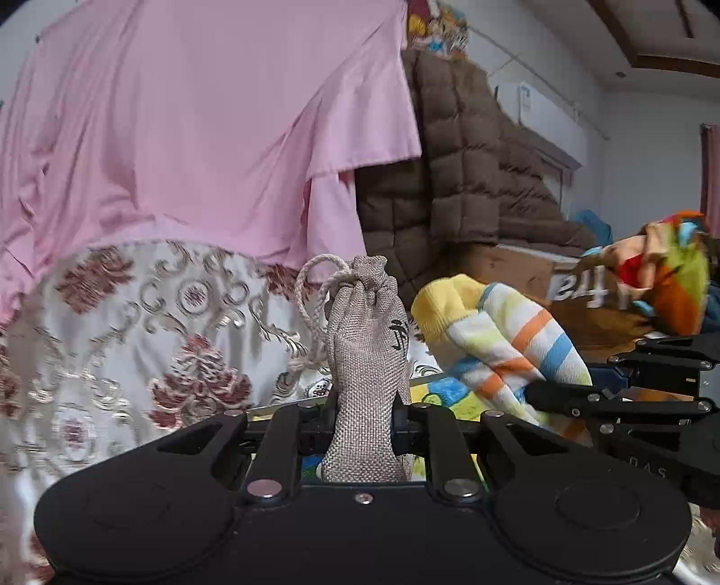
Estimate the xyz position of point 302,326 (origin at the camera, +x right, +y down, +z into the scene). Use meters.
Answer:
(-0.102, 0.026, 0.552)

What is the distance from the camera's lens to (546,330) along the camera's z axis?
17.9 cm

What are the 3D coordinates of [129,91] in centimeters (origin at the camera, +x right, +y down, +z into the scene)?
(-61.4, -57.2, 57.6)

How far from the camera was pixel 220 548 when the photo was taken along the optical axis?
1.59 inches

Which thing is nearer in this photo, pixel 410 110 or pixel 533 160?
pixel 410 110

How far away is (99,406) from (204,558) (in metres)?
0.440

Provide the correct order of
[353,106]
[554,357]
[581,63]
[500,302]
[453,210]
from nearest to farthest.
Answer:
[554,357], [500,302], [453,210], [353,106], [581,63]

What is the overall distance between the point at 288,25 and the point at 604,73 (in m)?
2.527

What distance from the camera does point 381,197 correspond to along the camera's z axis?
721 mm

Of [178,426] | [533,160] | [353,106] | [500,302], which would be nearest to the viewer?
[500,302]

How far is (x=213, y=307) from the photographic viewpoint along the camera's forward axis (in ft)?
1.628

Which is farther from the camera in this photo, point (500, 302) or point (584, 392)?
point (500, 302)

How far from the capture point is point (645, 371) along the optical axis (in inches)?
5.76

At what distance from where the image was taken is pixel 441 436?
0.273 ft

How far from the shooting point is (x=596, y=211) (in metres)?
2.118

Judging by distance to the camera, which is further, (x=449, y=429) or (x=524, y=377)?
(x=524, y=377)

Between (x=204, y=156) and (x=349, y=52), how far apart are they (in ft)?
1.884

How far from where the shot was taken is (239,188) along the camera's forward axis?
82.3cm

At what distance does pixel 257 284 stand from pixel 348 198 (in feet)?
0.903

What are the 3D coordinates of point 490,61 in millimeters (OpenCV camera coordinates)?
(607, -1198, 1214)

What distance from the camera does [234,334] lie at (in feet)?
1.580

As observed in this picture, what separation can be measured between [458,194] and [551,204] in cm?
36.3
